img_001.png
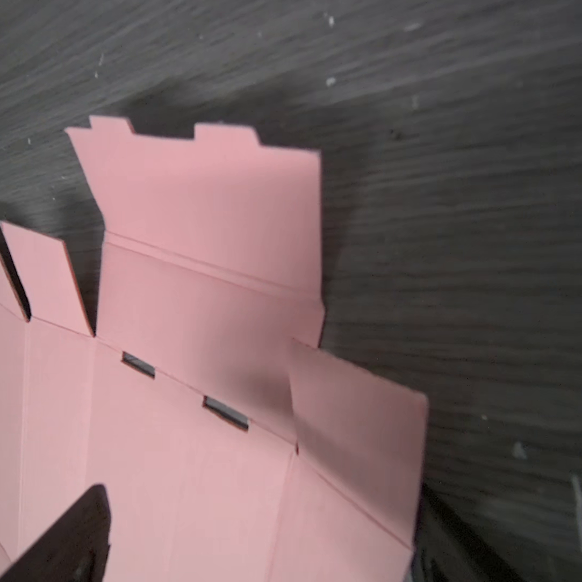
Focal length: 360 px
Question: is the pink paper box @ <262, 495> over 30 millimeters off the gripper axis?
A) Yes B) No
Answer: B)

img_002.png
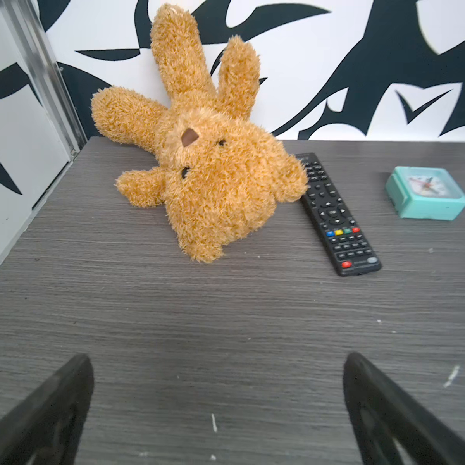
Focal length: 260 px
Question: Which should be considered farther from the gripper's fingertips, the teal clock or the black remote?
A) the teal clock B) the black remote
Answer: A)

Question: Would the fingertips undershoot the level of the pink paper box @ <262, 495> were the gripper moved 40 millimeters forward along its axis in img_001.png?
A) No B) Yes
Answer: A)

